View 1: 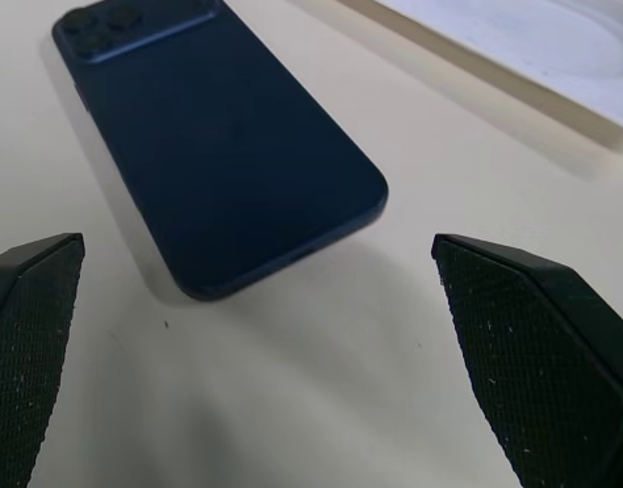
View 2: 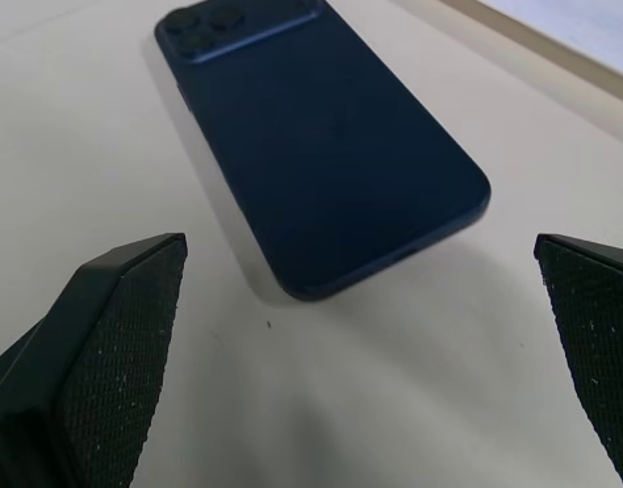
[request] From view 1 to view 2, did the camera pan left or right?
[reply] left
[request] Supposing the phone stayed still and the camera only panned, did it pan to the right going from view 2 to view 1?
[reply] yes
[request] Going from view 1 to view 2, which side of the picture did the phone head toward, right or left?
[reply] right
